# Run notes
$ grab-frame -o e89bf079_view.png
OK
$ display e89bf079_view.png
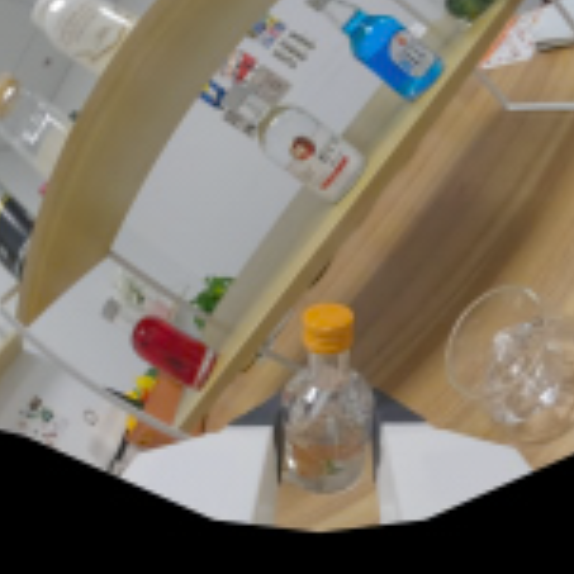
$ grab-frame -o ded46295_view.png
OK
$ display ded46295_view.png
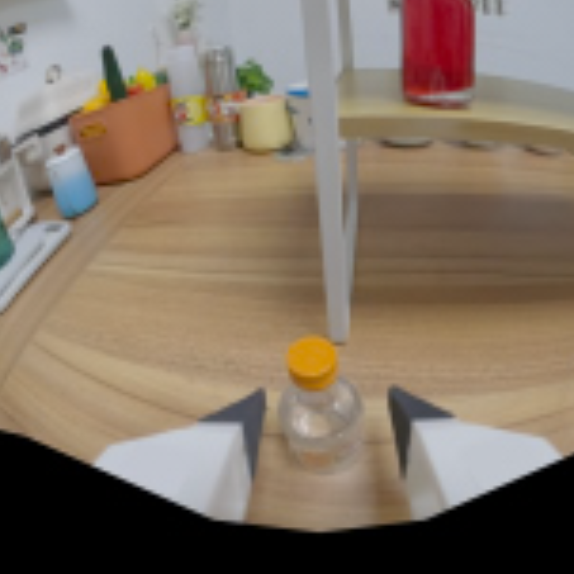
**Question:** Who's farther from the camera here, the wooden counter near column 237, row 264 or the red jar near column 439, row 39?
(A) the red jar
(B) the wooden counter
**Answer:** (B)

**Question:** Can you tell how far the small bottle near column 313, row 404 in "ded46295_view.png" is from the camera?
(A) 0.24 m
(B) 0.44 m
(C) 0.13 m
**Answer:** (C)

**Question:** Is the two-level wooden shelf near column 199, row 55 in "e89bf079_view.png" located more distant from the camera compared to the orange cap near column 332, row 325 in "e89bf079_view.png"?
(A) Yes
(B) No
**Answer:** (A)

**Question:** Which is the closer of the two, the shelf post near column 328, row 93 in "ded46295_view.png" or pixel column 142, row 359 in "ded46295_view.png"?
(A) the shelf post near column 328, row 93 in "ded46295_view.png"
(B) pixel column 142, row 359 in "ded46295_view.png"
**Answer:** (A)

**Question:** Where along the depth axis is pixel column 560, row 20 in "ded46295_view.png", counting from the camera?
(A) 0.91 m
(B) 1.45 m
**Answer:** (A)

